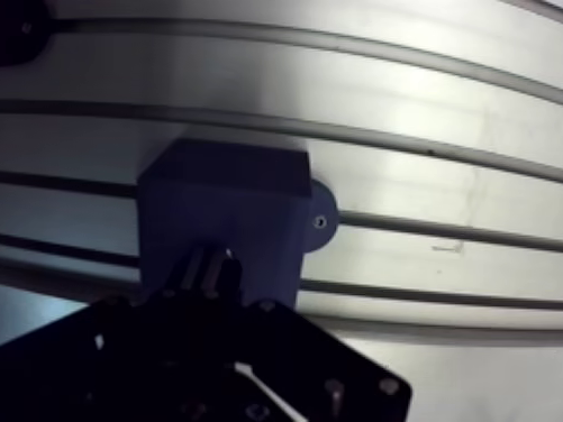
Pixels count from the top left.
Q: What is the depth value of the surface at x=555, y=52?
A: 20.6 centimeters or so.
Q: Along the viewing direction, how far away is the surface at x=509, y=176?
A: Approximately 23.8 centimeters.
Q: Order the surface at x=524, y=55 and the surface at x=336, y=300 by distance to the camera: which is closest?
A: The surface at x=524, y=55 sits closer.
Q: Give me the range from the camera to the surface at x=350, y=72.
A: 21.9 centimeters.
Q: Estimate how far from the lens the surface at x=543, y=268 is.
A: Estimated at 26.2 centimeters.
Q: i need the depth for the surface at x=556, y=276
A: Estimated at 26.5 centimeters.
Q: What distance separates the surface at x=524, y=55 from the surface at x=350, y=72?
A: My estimate is 10.5 centimeters.
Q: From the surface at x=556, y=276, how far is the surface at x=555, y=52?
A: Around 15.9 centimeters, point to point.
